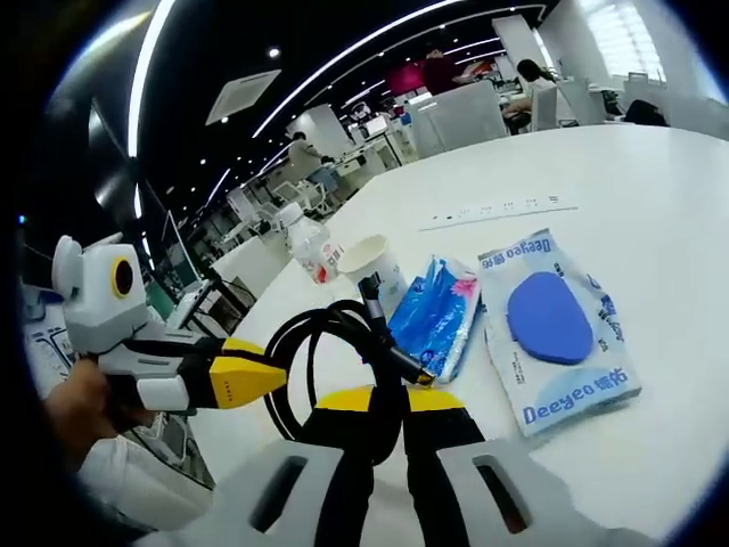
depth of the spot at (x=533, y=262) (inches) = 9.9
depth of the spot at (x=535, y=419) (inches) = 5.3
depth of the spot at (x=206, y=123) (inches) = 96.2
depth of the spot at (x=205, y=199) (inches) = 196.7
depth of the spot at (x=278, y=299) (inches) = 22.2
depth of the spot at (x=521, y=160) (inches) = 20.7
